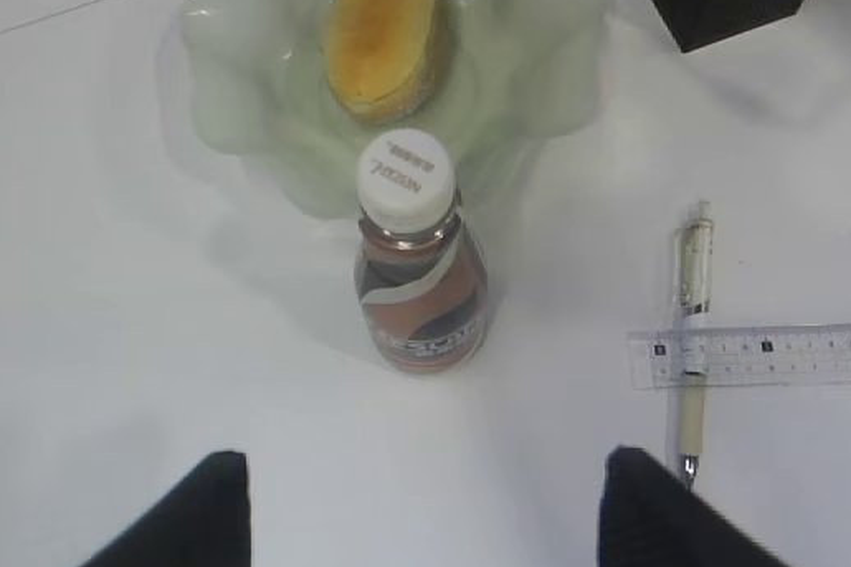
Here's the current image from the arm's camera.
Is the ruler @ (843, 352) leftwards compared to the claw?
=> no
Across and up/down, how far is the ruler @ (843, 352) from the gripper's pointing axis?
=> right by 204 millimeters, down by 95 millimeters
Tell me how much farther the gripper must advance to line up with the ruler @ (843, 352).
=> around 257 millimeters
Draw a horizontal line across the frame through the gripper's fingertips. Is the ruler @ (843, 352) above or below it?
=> above
